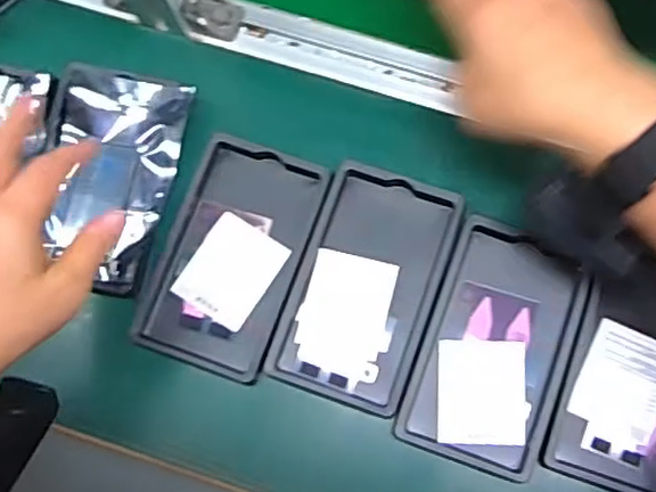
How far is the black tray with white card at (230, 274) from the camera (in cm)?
48.4
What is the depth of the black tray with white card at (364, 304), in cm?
47.8
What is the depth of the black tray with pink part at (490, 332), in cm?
46.5
